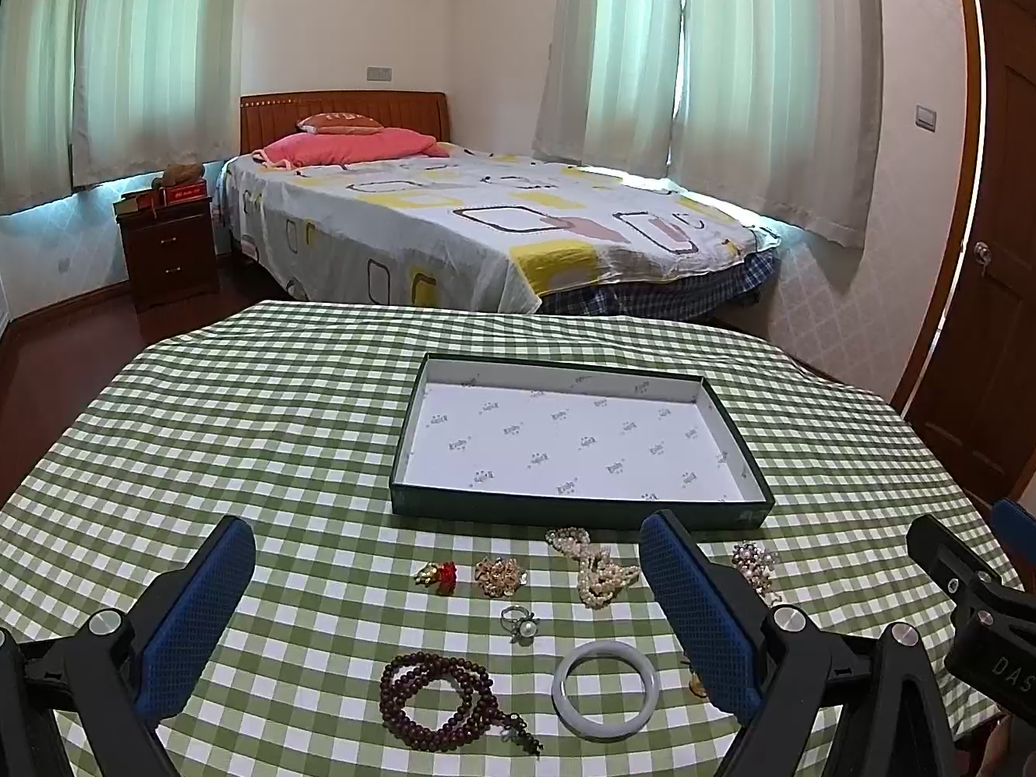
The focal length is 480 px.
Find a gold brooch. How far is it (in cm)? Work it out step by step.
Position in the image: (501, 575)
Edge pixels: (474, 579), (527, 577)
Apparent span = sqrt((527 - 474)^2 + (579 - 577)^2) = 53 px
Actual span: about 3.7 cm
Depth = focal length * actual span / apparent span = 480 * 3.7 / 53 = 33.5 cm
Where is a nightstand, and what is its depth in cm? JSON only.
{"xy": [170, 252], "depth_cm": 188.4}
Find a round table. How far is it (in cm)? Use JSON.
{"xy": [287, 412], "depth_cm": 48.2}
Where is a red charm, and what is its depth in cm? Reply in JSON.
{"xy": [444, 575], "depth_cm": 31.0}
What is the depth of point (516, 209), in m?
1.105
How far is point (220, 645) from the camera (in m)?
0.258
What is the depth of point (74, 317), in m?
1.868
